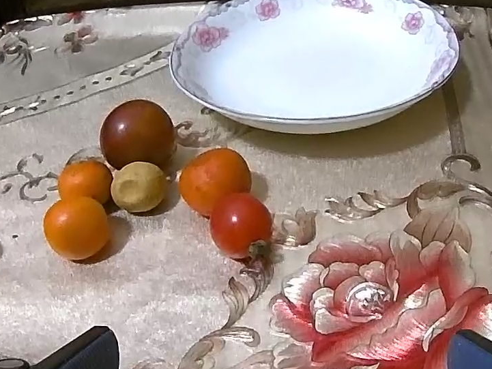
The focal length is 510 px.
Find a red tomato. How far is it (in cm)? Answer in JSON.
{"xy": [239, 217], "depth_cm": 22.2}
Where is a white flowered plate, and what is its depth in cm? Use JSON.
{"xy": [314, 56], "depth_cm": 34.1}
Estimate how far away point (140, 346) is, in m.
0.204
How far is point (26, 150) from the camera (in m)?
0.303
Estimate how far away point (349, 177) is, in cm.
26.5
